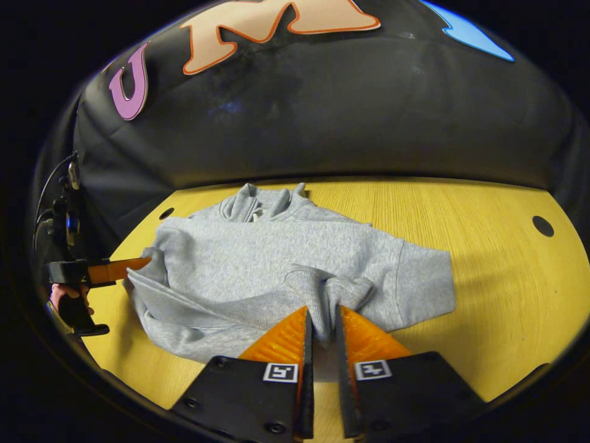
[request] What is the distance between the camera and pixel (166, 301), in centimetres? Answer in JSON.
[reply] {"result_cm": 18.5}
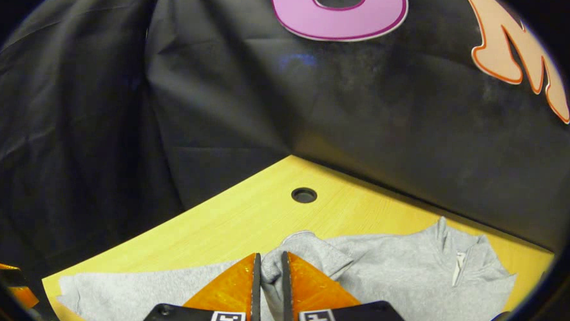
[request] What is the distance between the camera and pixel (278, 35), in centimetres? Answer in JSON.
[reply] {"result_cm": 33.3}
